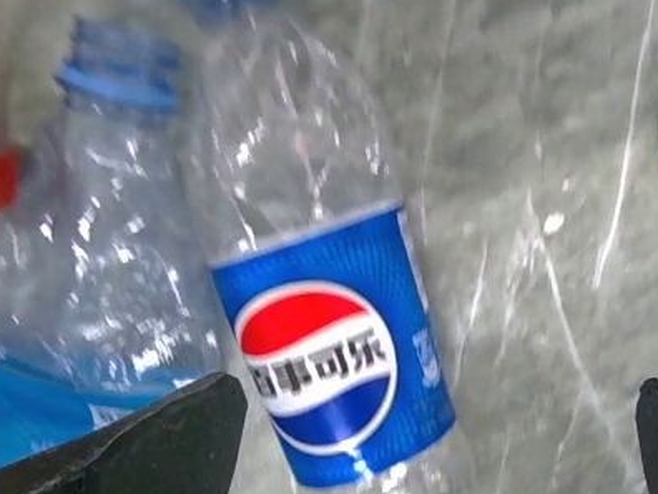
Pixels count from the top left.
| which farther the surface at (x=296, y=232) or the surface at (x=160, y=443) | the surface at (x=296, y=232) |
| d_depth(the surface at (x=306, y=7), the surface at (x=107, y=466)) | 14.9 cm |
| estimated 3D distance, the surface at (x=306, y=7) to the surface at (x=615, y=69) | 11.5 cm |
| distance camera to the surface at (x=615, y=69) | 26.0 cm |
